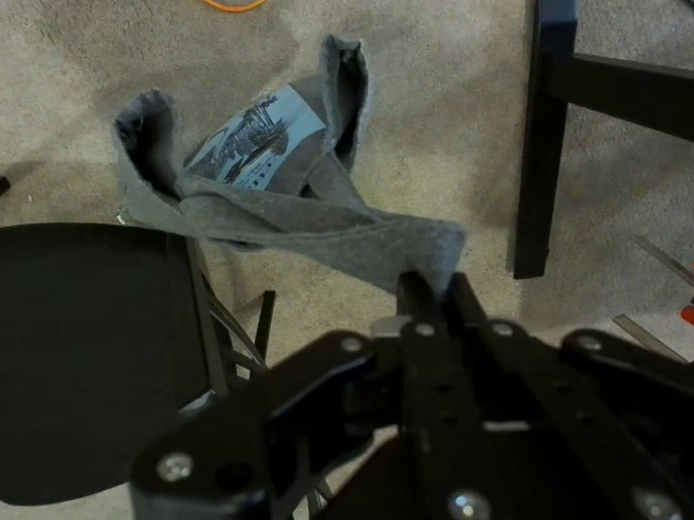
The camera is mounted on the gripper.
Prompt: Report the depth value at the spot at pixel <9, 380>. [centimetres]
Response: 74.7 centimetres

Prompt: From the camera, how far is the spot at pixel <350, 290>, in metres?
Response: 1.345 metres

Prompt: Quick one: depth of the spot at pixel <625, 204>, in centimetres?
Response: 136.0 centimetres

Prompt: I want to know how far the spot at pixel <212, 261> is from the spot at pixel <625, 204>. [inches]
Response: 41.1 inches

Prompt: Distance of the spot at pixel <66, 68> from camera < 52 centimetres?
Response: no

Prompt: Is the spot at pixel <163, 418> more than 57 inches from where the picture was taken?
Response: no

